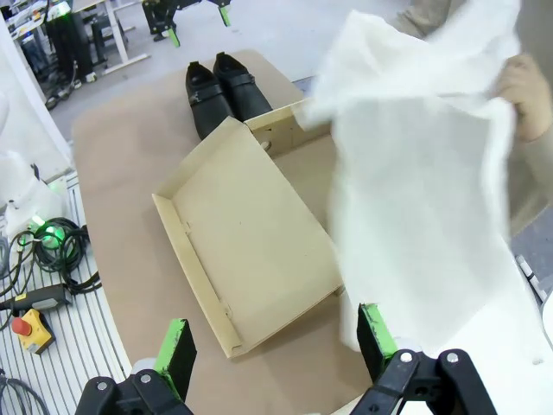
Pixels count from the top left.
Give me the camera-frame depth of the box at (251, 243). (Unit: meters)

0.488 m

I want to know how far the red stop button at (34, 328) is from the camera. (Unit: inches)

20.4 in

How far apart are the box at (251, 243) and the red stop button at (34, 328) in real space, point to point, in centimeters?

55.0 cm

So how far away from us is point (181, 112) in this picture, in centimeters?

74.4 cm

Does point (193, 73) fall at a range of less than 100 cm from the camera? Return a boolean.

true

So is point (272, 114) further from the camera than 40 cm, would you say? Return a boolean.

true

